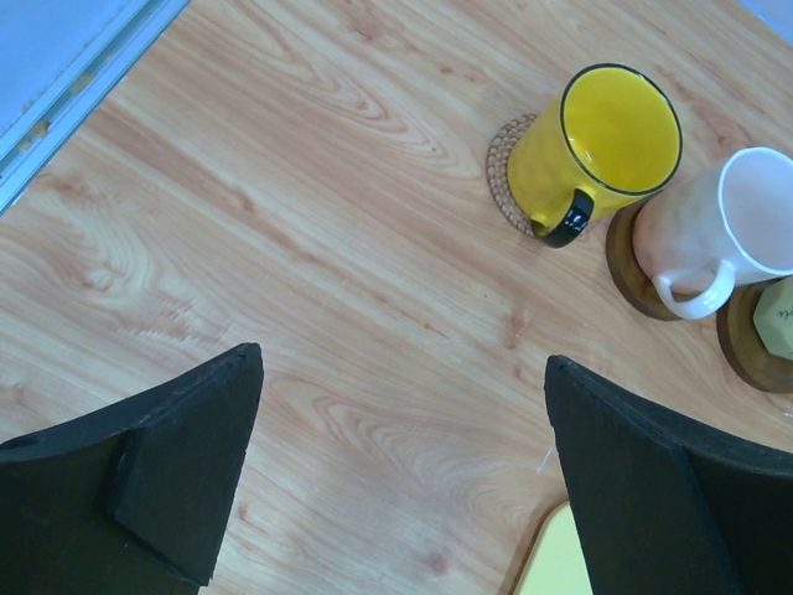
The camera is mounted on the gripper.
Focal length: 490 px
To set a sponge in the opposite half of the image from the yellow cup, should the robot put it in the right or left half?

Left

Stitching this image onto the right end of a panorama, would the yellow cup sit nearer the stitch line than the far edge?

No

